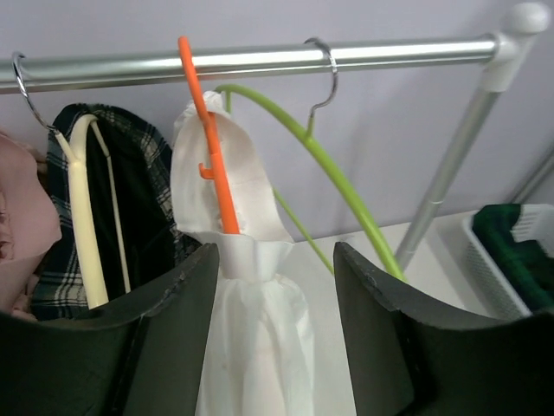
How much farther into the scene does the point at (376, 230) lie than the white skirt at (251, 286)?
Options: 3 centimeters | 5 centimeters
5 centimeters
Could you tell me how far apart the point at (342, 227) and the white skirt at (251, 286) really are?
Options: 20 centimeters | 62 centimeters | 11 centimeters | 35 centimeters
62 centimeters
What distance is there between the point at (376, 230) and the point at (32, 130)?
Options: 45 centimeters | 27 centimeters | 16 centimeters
45 centimeters
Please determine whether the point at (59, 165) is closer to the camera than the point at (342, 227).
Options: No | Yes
Yes
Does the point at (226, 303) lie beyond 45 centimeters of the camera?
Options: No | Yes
No
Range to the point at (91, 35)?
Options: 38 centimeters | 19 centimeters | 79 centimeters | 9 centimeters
38 centimeters
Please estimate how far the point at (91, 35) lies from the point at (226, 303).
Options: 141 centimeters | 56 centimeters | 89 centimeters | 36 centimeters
36 centimeters
